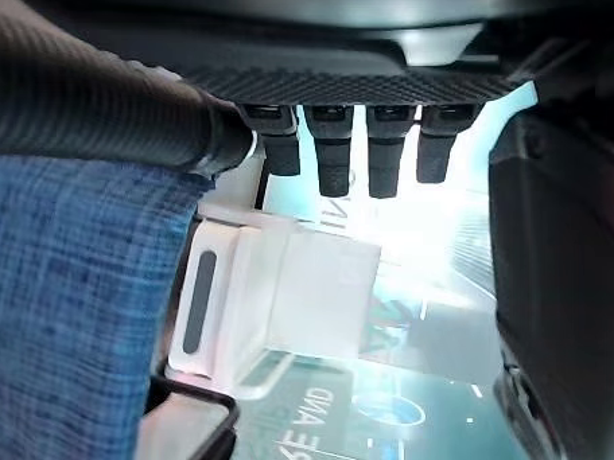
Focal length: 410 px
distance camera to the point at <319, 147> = 14.1 cm
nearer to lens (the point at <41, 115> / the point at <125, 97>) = the point at <41, 115>
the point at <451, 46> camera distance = 5.4 cm
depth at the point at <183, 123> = 13.5 cm
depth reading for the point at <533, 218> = 5.9 cm
